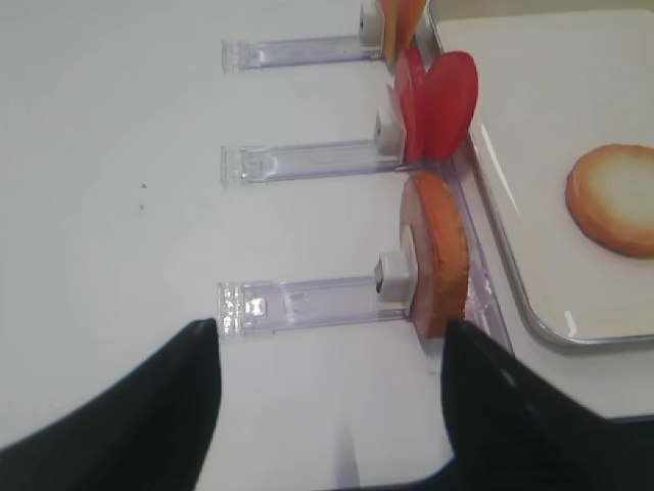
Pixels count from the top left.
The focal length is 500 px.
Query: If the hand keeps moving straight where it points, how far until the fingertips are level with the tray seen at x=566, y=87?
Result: The tray seen at x=566, y=87: 36.3 cm.
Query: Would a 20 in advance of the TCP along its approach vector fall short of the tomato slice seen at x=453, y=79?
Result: No.
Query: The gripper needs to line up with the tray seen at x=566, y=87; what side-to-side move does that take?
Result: I'd say 21.7 cm to the right.
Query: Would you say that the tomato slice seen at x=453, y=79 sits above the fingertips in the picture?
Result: Yes.
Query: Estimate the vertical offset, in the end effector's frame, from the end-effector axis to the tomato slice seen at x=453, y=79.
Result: Move 3.4 cm up.
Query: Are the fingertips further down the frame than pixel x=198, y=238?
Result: Yes.
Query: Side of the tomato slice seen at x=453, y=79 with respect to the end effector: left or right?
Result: Looks like right.
